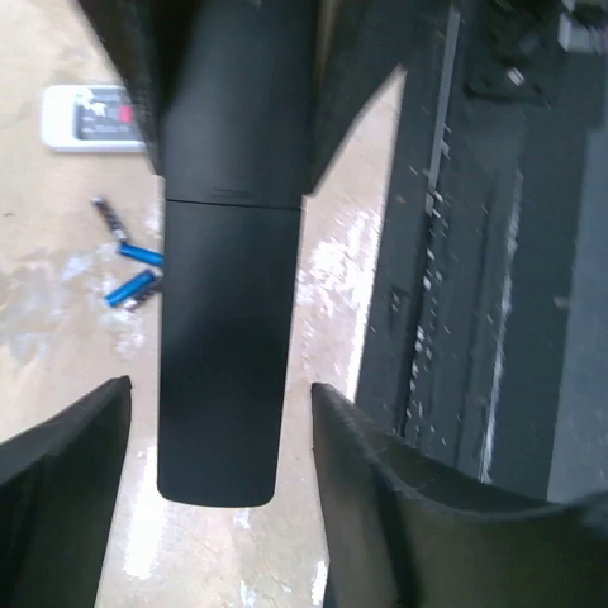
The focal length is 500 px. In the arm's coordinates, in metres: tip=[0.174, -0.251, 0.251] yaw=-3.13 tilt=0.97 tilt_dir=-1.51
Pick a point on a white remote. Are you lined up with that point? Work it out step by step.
White remote: at (84, 117)
Going straight down, the gripper lands at: (218, 389)
Offset right in the image ≈ -0.136 m
Offset up in the image ≈ 0.209 m
Image right, in the arm's axes = (cos(yaw), sin(yaw)) = (cos(-3.13), sin(-3.13)) = (-1.000, -0.012)
Image up, in the arm's axes = (-sin(yaw), cos(yaw)) = (0.012, -1.000)
Move = offset right × image right + offset up × image up = -0.136 × (-1.000, -0.012) + 0.209 × (0.012, -1.000) = (0.139, -0.207) m
New position = tip + move = (0.174, -0.251) + (0.139, -0.207) = (0.313, -0.458) m
Distance to move = √(0.139² + (-0.207)²) = 0.249 m
Lined up (within 0.02 m)? 0.249 ≥ 0.02, so no
